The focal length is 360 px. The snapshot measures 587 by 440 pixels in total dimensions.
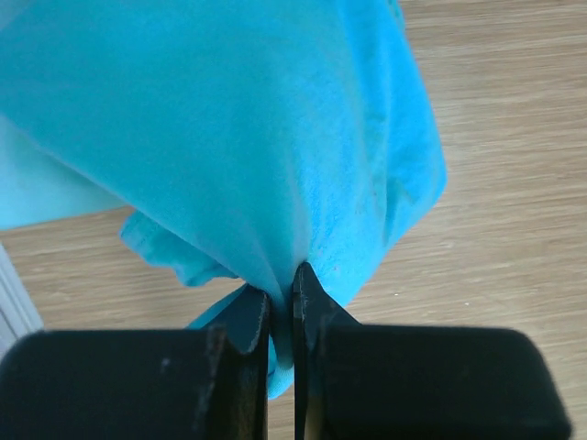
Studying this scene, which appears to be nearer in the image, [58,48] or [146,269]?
[58,48]

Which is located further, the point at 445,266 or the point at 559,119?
the point at 445,266

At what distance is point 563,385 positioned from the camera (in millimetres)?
404

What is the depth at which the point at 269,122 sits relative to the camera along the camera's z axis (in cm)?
15.6

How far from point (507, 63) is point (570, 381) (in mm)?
372

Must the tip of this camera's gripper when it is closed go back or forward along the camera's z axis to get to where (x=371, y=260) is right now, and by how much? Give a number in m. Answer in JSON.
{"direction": "forward", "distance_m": 0.044}

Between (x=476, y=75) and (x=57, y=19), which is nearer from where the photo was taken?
(x=57, y=19)

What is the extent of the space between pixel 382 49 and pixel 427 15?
5.3cm

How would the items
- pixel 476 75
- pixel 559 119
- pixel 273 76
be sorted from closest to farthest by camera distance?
pixel 273 76 → pixel 476 75 → pixel 559 119

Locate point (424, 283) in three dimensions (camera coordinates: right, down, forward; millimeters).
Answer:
(113, 54, 312)

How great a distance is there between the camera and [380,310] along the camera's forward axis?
0.321 meters

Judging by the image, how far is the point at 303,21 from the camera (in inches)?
6.99

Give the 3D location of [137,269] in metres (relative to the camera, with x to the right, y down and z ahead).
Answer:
(-0.121, 0.037, 0.276)

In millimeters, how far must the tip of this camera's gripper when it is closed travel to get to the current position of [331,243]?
26

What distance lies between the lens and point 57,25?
16.9cm

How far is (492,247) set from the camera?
0.991ft

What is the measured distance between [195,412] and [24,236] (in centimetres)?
28.9

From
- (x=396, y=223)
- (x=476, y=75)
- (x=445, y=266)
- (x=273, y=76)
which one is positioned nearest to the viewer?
(x=273, y=76)

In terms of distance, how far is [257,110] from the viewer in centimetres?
15.9

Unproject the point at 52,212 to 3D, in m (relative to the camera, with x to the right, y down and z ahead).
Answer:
(-0.160, -0.006, 0.235)

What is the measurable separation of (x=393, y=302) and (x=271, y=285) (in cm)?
23.2

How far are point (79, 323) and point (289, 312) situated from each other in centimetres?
25.4

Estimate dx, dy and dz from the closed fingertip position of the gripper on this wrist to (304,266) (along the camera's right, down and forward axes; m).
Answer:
(0.007, -0.002, -0.013)

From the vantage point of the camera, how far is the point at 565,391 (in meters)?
0.410

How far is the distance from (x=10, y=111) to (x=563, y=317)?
1.524ft

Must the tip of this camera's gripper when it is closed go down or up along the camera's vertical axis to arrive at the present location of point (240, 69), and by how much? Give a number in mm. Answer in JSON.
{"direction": "up", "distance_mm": 89}

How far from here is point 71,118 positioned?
16.9 cm
